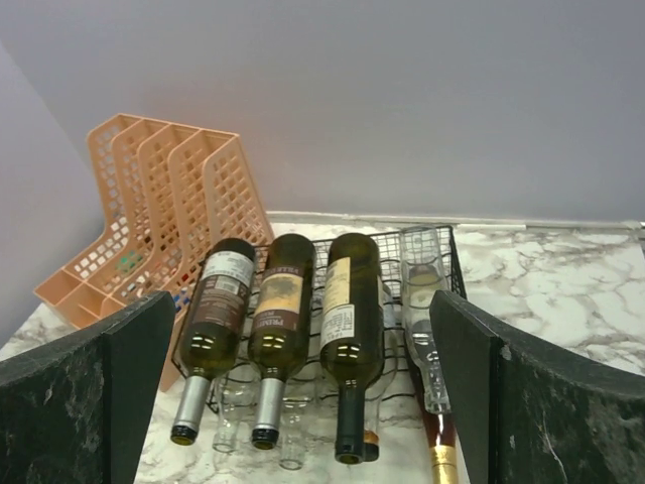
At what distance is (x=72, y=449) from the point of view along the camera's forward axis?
0.09m

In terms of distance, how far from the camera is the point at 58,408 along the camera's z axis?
0.08 m

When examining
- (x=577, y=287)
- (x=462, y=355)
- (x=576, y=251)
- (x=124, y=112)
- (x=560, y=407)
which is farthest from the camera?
(x=124, y=112)

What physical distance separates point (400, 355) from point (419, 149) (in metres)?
0.36

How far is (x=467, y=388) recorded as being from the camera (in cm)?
11.5

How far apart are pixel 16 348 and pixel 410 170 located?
81.0 centimetres

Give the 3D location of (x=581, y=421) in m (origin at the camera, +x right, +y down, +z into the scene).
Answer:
(0.039, 0.027, 0.066)

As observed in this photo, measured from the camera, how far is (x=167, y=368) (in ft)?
2.22

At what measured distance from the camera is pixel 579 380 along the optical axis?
0.238 feet

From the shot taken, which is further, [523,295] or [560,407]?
[523,295]

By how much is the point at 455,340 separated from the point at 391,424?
0.51 m

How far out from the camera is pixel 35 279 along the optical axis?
92.1 cm

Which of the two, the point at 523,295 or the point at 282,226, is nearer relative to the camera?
the point at 523,295

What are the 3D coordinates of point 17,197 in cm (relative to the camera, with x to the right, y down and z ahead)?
(-62.4, -9.2, 88.0)

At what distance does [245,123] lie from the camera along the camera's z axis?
2.720 ft

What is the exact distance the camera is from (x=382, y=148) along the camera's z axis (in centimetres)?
79.2

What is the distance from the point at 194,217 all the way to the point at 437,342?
666 mm
